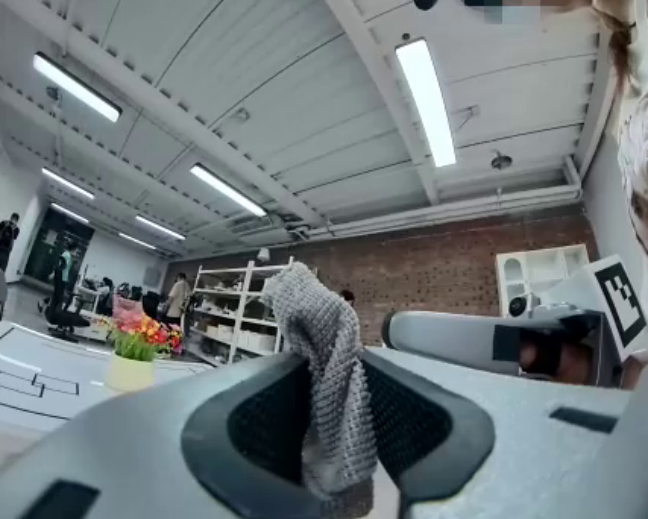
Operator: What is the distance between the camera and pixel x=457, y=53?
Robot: Roughly 119.3 cm.
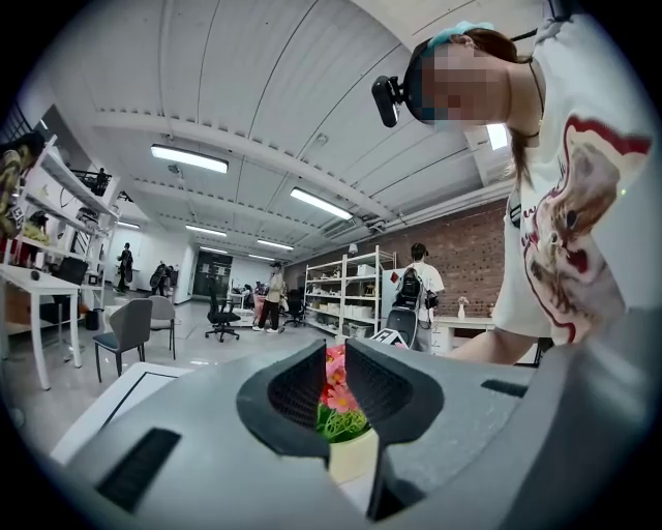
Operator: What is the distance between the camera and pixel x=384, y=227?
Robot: Roughly 336.8 cm.
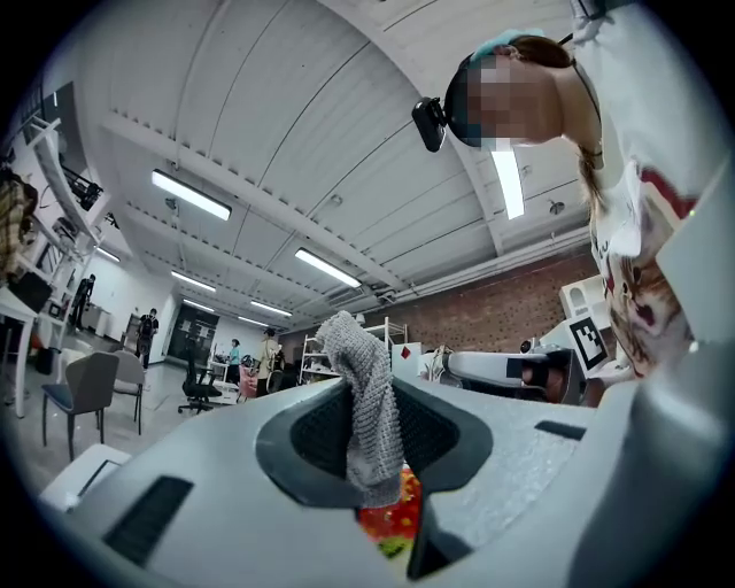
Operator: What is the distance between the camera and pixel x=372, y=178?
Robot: Roughly 175.2 cm.
